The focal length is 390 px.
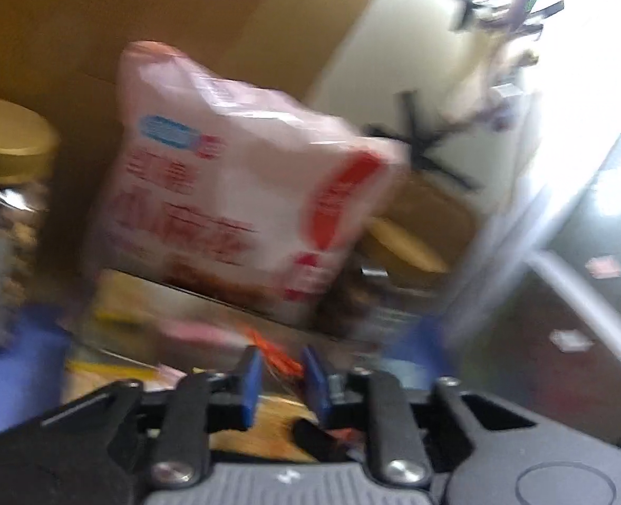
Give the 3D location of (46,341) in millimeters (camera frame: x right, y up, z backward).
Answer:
(-203, -68, -249)

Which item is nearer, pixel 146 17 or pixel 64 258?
pixel 146 17

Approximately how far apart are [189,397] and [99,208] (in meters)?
0.21

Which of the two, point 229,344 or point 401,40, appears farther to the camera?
point 401,40

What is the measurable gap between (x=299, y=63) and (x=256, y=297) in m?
0.19

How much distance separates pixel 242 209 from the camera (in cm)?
26.3

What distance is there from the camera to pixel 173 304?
0.25 m

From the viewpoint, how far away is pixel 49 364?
0.767 feet

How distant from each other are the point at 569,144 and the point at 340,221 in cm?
45.7

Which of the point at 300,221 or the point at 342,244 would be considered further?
the point at 342,244

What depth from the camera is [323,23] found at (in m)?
0.28

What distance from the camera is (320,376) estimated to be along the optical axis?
0.11m

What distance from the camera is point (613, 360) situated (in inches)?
16.61

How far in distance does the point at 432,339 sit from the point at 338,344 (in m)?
0.30

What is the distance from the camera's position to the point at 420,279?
1.234ft

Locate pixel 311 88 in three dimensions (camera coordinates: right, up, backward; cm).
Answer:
(0.2, 14.1, -31.9)

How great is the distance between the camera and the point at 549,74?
459 mm

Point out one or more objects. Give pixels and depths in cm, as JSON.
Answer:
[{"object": "open tin", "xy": [194, 307], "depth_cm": 26.1}]
